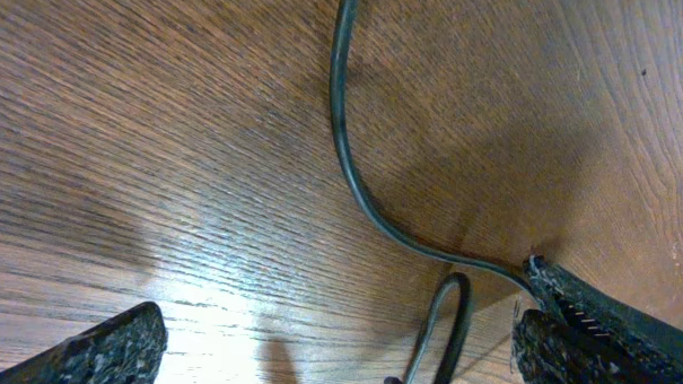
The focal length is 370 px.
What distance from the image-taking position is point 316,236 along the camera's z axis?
12.5 centimetres

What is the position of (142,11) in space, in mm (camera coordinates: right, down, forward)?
(-41, -37, 77)

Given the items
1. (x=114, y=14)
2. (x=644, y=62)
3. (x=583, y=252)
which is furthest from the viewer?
(x=583, y=252)

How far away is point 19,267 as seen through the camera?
0.089m

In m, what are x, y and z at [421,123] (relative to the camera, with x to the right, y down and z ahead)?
(0.027, -0.023, 0.122)

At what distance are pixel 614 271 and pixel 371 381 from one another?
0.669 feet

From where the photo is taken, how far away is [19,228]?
3.37 inches

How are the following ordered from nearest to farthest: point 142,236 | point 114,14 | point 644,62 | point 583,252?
point 114,14 < point 142,236 < point 644,62 < point 583,252

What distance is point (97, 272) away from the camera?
98 mm

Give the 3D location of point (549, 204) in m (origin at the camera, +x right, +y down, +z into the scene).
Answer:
(0.104, 0.007, 0.180)

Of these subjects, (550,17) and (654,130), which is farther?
(654,130)

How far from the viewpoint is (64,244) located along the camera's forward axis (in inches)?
3.59

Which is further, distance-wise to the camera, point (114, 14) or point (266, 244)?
point (266, 244)

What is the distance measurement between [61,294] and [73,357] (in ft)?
0.134

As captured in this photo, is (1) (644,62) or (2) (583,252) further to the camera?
(2) (583,252)

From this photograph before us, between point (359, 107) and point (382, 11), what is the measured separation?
2.6 cm

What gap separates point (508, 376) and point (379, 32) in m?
0.270

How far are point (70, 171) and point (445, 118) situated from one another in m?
0.108

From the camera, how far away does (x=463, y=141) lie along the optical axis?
13.4 centimetres

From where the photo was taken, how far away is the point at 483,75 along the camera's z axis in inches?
4.86

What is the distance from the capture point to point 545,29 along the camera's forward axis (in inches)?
4.97

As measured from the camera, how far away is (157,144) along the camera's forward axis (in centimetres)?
9.0

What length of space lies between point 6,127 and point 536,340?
0.127 metres
